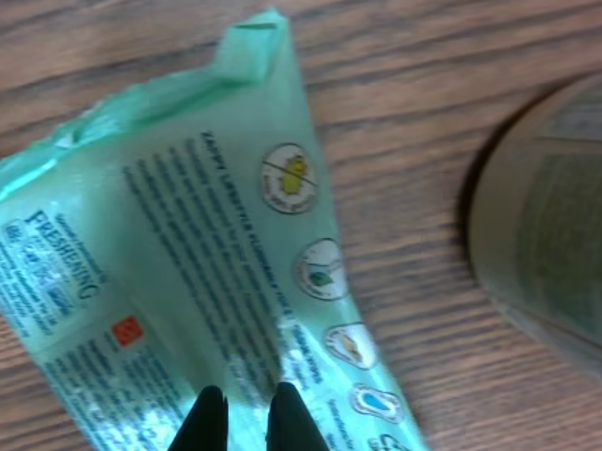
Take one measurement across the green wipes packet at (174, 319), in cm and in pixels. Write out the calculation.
Actual span ≈ 6.5 cm
Edge pixels: (41, 370), (342, 257)
Apparent span = √((342 - 41)² + (370 - 257)²) = 322 px
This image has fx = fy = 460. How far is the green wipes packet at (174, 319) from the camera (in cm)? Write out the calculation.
Distance from the camera = focal length · actual span / apparent span = 460 · 6.5 / 322 = 9.3 cm
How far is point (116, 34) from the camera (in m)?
0.098
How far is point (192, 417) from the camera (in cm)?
7.9
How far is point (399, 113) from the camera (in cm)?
10.7
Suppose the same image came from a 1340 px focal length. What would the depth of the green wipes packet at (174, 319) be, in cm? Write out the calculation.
Distance from the camera = focal length · actual span / apparent span = 1340 · 6.5 / 322 = 27.0 cm
